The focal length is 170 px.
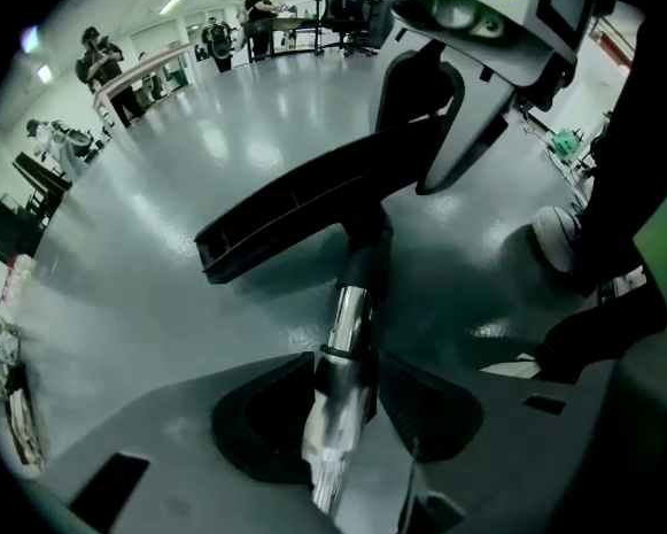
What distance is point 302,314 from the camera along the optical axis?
0.507 feet

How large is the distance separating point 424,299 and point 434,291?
0.047 ft

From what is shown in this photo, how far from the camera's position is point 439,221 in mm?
182

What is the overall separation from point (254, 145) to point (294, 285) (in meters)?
0.248

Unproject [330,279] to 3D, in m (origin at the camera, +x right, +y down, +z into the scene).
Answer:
(-0.003, 0.012, 0.165)

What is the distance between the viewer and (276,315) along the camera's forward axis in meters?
0.155

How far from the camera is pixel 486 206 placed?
7.09 inches

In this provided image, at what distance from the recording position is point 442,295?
154mm

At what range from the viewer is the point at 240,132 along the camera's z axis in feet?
0.844

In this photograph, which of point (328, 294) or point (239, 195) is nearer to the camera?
point (328, 294)

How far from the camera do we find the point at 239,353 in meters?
0.142

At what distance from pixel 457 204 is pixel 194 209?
0.358 metres

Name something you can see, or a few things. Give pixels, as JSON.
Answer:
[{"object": "chrome wand tube", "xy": [349, 315]}]

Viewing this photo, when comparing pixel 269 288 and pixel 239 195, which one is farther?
pixel 239 195

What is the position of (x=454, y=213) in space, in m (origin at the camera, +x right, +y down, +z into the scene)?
(0.148, -0.068, 0.183)

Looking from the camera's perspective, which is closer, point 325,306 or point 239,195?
point 325,306

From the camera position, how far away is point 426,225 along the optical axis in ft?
0.592

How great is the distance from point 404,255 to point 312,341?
0.122 metres
